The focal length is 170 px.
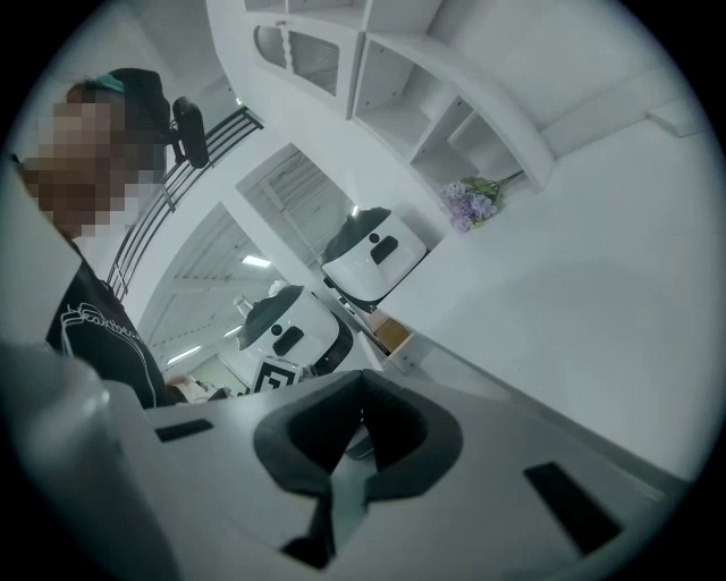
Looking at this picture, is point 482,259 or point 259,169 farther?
point 259,169

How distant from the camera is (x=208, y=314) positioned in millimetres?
3198

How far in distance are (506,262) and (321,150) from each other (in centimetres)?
160.7

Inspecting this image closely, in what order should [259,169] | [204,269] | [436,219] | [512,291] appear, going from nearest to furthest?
[512,291]
[436,219]
[259,169]
[204,269]

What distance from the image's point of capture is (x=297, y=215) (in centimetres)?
327.7

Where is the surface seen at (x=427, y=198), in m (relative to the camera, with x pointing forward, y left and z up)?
(0.816, -0.343, 0.479)

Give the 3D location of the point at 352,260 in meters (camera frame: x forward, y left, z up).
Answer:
(0.831, 0.050, 0.137)

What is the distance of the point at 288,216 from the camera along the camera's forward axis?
9.828 ft

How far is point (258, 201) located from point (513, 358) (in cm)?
289.6

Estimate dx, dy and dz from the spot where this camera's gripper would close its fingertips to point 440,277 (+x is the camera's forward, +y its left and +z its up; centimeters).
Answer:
(19.8, -15.4, 7.3)

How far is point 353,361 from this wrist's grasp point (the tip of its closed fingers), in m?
0.816

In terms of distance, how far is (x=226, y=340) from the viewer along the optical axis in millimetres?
4310

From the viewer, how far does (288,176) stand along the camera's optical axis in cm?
217.4

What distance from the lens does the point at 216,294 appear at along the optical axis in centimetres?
297.6

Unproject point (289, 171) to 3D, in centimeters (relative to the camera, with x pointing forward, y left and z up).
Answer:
(211.1, 105.7, 170.0)

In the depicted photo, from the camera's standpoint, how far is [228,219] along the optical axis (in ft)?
6.363

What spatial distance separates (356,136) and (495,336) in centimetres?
116.2

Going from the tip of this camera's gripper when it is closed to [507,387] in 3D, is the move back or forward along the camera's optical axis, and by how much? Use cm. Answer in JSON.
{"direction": "back", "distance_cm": 2.1}

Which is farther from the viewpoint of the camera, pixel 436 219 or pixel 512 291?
pixel 436 219

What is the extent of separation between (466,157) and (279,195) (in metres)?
2.748

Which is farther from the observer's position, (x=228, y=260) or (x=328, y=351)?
(x=228, y=260)

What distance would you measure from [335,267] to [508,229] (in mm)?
762

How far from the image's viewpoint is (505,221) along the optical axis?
0.257m

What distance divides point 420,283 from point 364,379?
0.997 feet

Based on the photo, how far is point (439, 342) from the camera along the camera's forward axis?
0.174m

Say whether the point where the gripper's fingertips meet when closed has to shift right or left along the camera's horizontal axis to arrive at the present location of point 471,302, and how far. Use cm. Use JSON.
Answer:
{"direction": "right", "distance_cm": 13.6}

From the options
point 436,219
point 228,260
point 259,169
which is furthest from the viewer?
point 228,260
